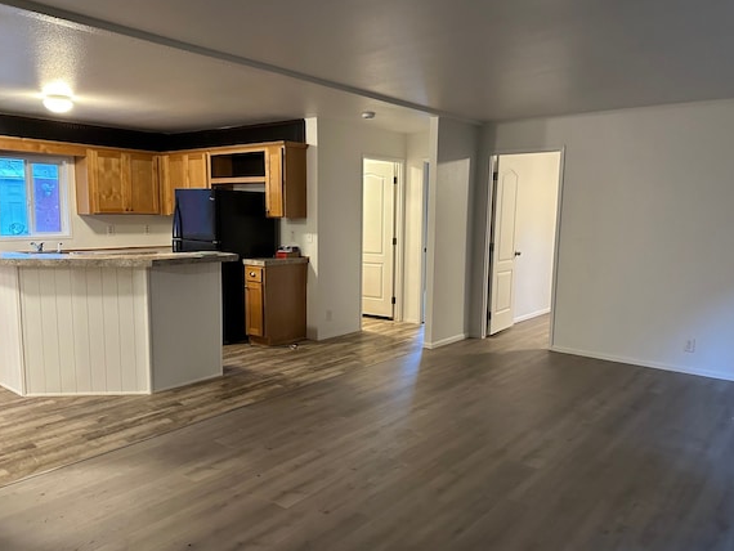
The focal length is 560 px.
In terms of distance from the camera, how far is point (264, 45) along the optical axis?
3.38m

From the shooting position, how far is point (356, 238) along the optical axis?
6459 millimetres

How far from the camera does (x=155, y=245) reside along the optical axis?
7577 mm

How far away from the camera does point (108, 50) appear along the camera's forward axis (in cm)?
350

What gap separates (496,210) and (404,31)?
140 inches

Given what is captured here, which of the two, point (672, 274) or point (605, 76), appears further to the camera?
point (672, 274)

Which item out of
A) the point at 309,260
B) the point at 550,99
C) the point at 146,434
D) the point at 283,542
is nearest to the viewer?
the point at 283,542

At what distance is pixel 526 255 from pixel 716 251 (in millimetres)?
2800

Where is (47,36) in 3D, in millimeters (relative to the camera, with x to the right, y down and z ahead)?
(-1814, -1354, 3241)

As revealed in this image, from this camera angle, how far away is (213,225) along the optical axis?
19.4ft

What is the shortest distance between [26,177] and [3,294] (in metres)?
2.70

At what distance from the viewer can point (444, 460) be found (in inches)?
128

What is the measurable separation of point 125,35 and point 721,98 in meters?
4.53

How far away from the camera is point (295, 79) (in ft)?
13.5

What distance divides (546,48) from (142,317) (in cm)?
334

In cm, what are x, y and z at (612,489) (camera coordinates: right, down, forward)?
(128, 112, 291)

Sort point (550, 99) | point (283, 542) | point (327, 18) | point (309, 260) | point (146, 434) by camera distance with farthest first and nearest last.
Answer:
1. point (309, 260)
2. point (550, 99)
3. point (146, 434)
4. point (327, 18)
5. point (283, 542)

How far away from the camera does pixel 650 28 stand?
294 cm

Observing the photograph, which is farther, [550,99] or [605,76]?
[550,99]

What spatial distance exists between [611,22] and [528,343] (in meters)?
3.99

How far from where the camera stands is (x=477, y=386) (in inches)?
182

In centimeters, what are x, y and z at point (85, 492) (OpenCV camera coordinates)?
(-141, 109, 282)

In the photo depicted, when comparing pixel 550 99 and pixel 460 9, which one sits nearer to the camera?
pixel 460 9
